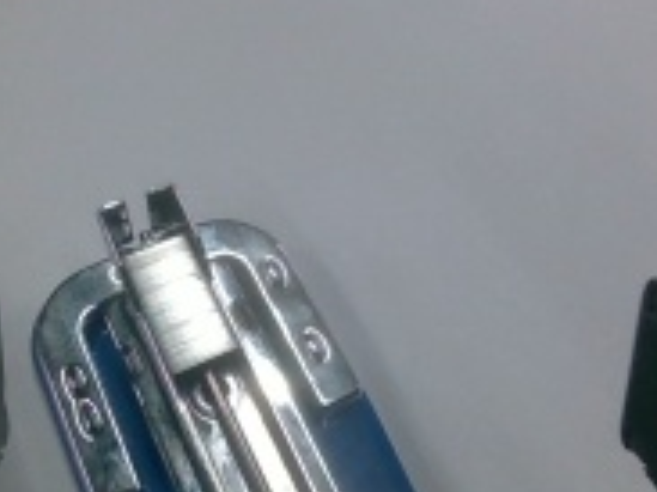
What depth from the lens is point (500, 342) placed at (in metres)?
0.171

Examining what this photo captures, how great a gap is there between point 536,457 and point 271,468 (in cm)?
6.2

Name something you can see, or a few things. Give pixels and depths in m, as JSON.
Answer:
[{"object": "metal staple channel", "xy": [177, 310], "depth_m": 0.132}]

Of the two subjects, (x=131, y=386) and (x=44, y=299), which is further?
(x=44, y=299)

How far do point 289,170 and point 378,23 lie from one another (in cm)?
5.4

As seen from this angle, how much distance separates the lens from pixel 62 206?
0.585 ft

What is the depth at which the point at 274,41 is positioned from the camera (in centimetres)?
20.8

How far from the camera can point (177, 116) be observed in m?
0.194

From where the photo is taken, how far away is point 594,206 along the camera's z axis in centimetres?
19.1

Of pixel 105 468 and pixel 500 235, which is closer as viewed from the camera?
pixel 105 468

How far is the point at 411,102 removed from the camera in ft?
0.663

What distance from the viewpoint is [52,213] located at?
177 mm

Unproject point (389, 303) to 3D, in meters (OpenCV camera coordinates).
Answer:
(0.013, 0.013, 0.174)

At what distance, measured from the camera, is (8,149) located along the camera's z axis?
0.185 meters

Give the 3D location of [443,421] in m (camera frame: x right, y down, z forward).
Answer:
(0.023, 0.036, 0.162)

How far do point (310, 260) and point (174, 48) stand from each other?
72 mm

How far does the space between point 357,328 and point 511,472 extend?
42mm

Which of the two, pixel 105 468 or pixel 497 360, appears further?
pixel 497 360
